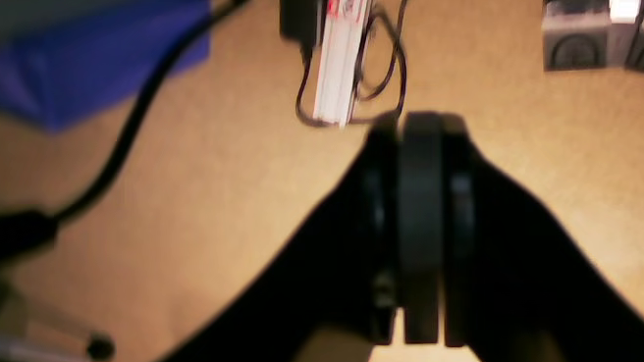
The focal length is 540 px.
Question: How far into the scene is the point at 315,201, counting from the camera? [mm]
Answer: 1108mm

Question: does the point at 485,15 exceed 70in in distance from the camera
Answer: no

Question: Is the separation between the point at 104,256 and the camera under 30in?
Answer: no

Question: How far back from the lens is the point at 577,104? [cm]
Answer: 82.3cm

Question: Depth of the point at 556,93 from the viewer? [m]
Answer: 0.828m

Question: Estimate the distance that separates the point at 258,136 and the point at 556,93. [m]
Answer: 0.560m

